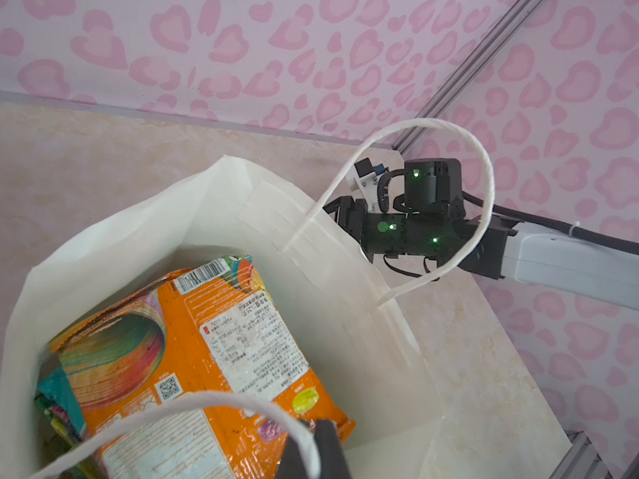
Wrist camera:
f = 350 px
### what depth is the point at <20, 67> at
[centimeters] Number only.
44.7

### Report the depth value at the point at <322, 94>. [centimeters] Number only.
71.9

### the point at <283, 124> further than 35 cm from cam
yes

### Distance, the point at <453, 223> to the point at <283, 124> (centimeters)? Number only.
43.0

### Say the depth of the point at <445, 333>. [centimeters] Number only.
66.6

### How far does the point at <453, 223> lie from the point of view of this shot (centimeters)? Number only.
45.4

